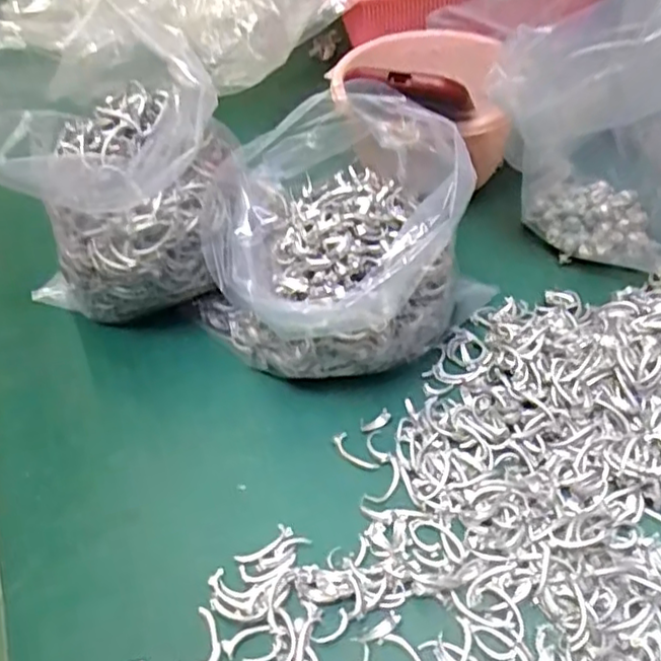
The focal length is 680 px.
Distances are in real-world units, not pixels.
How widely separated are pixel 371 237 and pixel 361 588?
0.18 metres

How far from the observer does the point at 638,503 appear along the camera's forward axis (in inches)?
13.59

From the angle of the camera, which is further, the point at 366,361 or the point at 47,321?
the point at 47,321

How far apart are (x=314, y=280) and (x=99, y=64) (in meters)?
0.36

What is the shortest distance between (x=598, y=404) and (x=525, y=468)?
56 millimetres

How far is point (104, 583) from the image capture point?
0.34 metres

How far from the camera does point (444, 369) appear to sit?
416 millimetres

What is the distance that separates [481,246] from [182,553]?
0.28m

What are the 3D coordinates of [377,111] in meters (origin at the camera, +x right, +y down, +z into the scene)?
(0.026, -0.123, 0.378)

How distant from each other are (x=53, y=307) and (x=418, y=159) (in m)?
0.28

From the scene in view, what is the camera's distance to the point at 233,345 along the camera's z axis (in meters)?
0.44

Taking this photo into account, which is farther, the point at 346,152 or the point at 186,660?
the point at 346,152

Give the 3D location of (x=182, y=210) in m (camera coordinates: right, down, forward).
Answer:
(-0.085, -0.070, 0.391)

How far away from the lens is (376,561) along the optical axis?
0.33 meters

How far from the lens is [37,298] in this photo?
0.48m

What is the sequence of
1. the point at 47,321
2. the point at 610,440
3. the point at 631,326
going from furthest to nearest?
the point at 47,321
the point at 631,326
the point at 610,440

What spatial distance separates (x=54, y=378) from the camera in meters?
0.43

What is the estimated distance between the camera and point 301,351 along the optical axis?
1.240 ft

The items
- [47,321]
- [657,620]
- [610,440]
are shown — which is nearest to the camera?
[657,620]

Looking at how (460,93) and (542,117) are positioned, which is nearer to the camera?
(542,117)

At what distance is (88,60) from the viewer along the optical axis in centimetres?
58.2

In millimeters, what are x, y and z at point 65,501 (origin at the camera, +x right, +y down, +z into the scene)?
(-147, 95, 375)

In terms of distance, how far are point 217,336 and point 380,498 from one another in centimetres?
15.8
